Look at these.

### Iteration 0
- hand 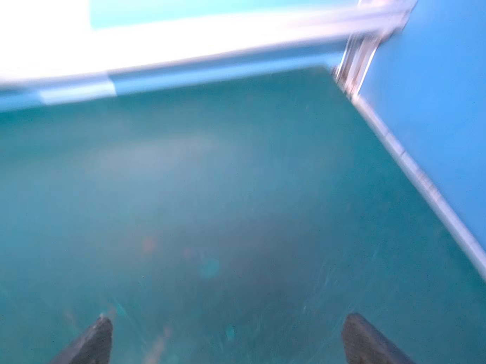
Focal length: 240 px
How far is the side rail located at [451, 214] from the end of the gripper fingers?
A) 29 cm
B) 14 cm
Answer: A

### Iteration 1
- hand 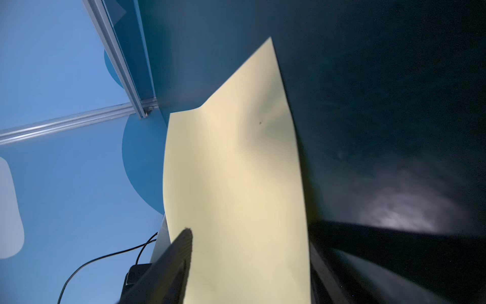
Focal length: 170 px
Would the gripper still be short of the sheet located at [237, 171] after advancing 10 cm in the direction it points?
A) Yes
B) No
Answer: B

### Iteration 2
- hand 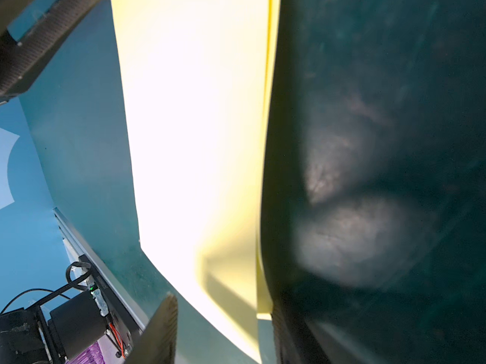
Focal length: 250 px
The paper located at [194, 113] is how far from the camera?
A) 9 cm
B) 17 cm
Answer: A

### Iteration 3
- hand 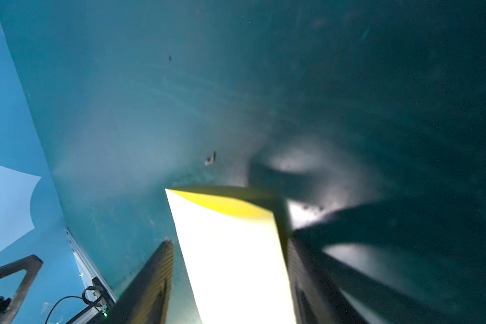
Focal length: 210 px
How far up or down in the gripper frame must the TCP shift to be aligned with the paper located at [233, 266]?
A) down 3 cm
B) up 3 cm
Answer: A

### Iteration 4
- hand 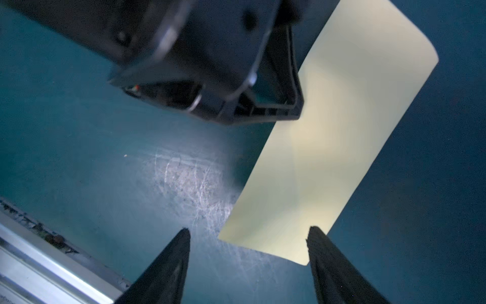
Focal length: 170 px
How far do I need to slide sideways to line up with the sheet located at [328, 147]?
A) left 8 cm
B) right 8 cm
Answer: B

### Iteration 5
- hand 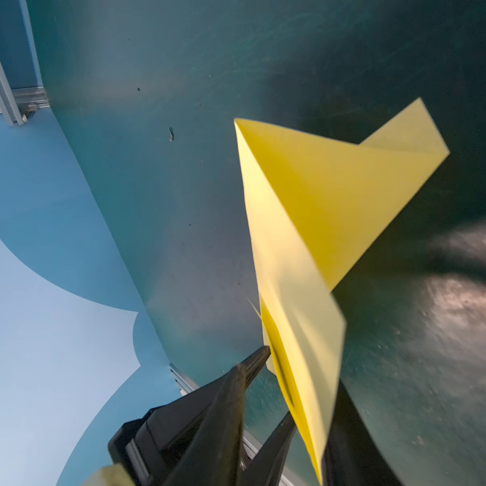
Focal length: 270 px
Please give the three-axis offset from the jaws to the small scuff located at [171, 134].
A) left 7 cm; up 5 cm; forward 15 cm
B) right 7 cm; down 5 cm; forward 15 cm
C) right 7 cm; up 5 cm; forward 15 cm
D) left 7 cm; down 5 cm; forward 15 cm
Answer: A
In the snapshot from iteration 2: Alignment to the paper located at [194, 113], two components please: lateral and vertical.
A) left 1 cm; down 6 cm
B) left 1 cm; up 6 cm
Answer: B
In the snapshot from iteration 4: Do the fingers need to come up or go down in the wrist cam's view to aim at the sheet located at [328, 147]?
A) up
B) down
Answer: A
